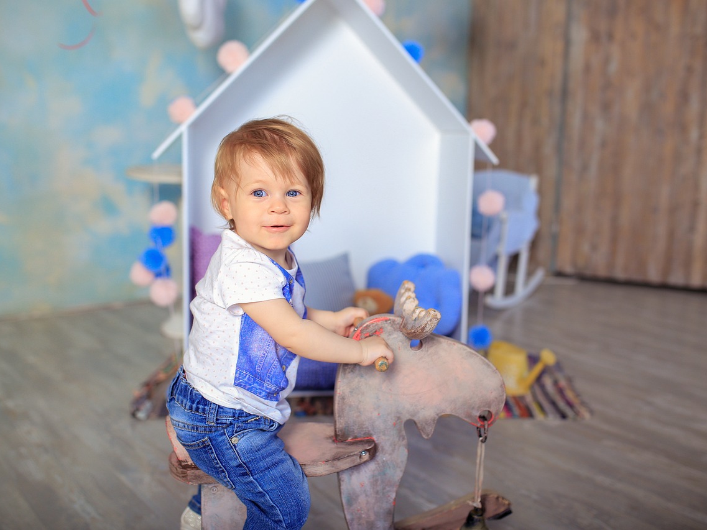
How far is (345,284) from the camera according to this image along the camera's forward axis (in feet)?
7.52

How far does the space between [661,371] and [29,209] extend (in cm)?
283

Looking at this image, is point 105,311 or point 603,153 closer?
point 105,311

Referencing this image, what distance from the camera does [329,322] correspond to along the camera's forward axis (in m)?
1.30

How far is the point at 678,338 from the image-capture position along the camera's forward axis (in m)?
2.94

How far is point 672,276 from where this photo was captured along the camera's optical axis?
3.91 m

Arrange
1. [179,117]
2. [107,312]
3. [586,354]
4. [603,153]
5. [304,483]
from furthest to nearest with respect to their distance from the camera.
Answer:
[603,153]
[107,312]
[586,354]
[179,117]
[304,483]

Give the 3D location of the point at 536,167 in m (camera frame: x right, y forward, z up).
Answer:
(1.21, 4.36, 0.65)

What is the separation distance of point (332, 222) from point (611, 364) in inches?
49.2

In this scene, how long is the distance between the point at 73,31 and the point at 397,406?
103 inches

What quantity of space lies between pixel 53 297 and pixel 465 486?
2337 millimetres

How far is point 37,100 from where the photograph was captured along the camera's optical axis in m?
3.01

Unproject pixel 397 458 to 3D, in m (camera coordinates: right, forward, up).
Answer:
(0.08, 1.27, -0.37)

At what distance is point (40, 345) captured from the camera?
272 cm

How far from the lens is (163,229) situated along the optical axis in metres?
2.18

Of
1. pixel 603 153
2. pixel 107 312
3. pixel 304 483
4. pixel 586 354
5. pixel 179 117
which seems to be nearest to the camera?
pixel 304 483

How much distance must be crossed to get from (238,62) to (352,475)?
130 centimetres

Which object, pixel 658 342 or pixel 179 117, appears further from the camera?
pixel 658 342

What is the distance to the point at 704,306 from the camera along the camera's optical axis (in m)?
3.52

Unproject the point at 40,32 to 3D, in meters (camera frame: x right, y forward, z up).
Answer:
(-1.39, 2.96, 1.04)

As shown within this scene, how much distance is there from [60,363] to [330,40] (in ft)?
5.14

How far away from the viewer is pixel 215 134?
2123 millimetres

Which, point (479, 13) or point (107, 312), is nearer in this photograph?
point (107, 312)
